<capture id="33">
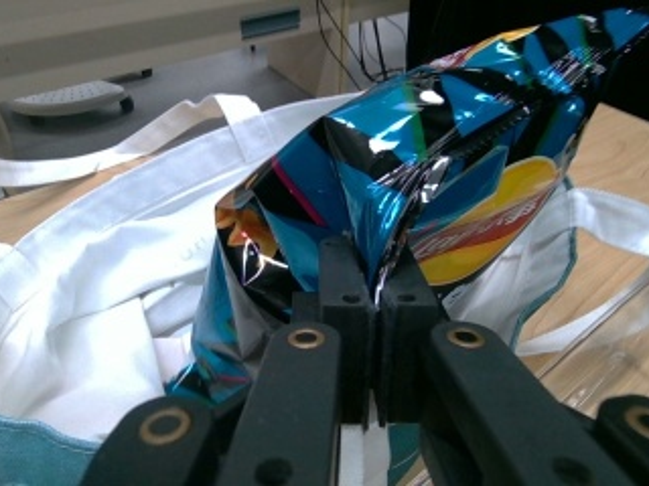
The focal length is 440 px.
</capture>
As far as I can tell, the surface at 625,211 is 21.1 centimetres from the camera.
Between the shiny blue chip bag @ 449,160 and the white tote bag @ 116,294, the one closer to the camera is the shiny blue chip bag.
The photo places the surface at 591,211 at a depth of 21.0 centimetres.
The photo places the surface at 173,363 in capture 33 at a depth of 25.2 centimetres.
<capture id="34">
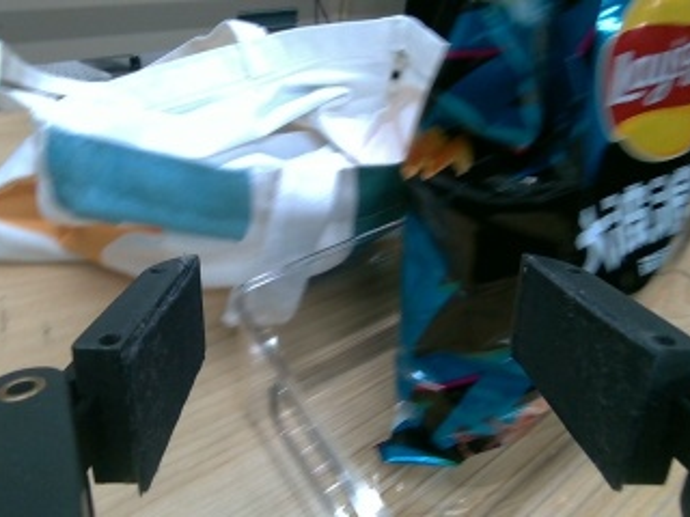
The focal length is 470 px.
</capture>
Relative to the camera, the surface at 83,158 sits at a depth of 18.7 centimetres.
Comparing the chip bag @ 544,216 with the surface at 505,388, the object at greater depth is the surface at 505,388.
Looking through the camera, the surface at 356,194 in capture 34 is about 20.9 centimetres away.
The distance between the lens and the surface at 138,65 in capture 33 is 124.4 centimetres.
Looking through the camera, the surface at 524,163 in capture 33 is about 10.7 centimetres away.
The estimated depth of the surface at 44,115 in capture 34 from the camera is 26.5 centimetres.
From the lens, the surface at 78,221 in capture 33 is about 26.0 centimetres away.
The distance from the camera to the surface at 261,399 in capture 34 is 23.1 centimetres.
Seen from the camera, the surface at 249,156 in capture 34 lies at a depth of 36.8 centimetres.
